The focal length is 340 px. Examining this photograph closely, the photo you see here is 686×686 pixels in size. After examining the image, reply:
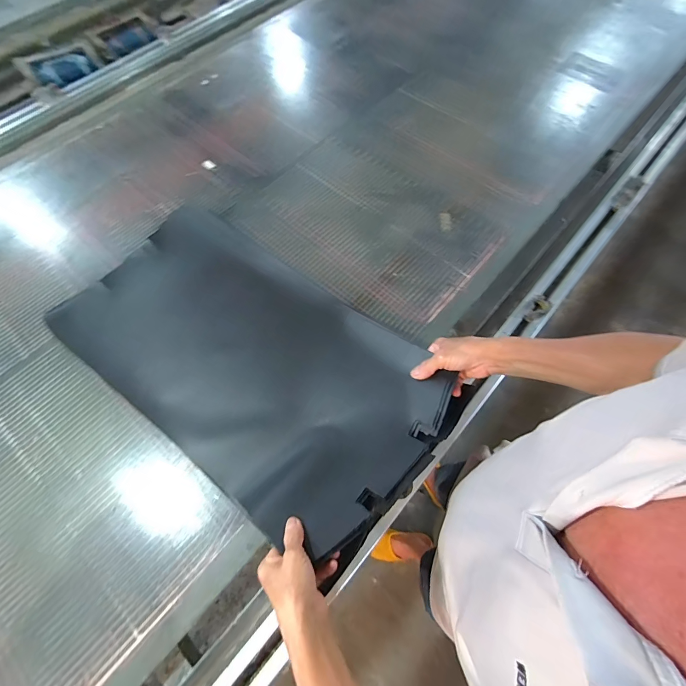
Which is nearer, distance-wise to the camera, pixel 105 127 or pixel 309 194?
pixel 309 194

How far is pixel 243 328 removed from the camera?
67.1 cm

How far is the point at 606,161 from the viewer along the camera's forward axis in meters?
0.88

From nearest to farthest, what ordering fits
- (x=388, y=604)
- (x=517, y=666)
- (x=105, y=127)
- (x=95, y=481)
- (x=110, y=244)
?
(x=517, y=666) < (x=95, y=481) < (x=110, y=244) < (x=105, y=127) < (x=388, y=604)

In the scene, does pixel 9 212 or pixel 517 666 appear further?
pixel 9 212

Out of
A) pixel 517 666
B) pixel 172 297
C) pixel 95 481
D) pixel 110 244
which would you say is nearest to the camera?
pixel 517 666

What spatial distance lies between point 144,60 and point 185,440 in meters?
1.30

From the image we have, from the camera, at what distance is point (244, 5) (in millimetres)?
1289

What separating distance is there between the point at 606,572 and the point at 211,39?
1.71m

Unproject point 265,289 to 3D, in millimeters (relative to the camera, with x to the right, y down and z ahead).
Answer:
(-154, -106, 686)

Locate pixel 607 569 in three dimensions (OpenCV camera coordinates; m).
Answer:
(0.142, 0.122, 0.184)

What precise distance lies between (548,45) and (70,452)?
153.8cm

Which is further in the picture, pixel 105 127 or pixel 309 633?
pixel 105 127

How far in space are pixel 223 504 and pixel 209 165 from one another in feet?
2.64

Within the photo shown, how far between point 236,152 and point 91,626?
3.303 feet

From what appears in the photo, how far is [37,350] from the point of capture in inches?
25.95

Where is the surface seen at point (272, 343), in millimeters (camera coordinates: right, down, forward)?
(-135, 1, 660)

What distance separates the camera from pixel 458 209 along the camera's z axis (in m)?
0.79

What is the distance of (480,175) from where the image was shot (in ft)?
2.73

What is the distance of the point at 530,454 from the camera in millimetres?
312

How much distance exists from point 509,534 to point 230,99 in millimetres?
1276

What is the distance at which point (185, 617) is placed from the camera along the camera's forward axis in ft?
1.60

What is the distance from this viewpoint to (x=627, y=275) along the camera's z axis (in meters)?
1.71
